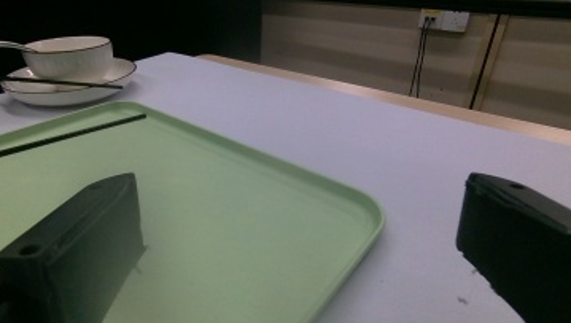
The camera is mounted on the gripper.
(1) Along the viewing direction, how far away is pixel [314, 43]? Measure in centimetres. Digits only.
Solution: 180.2
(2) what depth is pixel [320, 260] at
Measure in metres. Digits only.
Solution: 0.230
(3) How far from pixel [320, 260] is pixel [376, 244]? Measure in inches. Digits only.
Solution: 1.7
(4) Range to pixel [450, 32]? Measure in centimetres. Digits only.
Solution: 143.5
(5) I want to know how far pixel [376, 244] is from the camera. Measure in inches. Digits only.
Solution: 9.7
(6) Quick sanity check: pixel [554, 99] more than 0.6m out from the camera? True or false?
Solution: true
